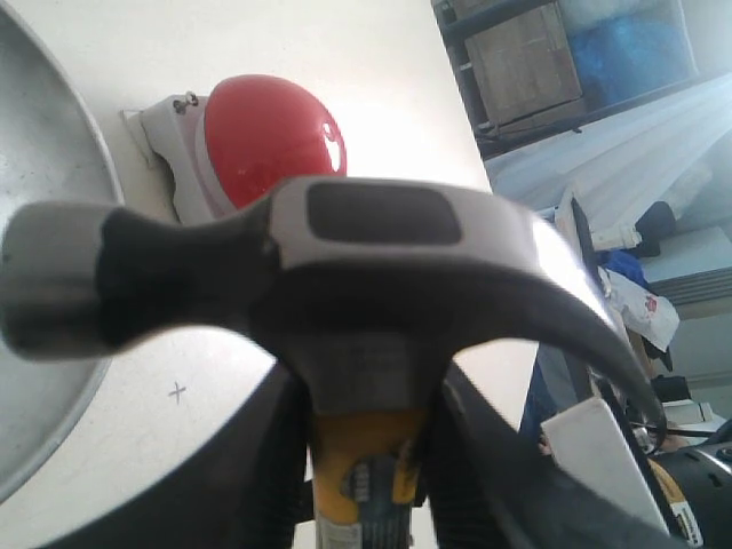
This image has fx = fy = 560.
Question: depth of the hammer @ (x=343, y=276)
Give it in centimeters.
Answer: 7.0 cm

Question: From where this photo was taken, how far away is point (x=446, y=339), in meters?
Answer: 0.078 m

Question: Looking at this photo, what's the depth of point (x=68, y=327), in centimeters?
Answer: 7.4 cm

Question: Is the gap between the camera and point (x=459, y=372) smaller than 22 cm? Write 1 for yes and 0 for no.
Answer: 1

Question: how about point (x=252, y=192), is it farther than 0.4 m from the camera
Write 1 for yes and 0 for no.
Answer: 0

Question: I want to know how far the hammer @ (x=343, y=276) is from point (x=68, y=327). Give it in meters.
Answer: 0.037 m

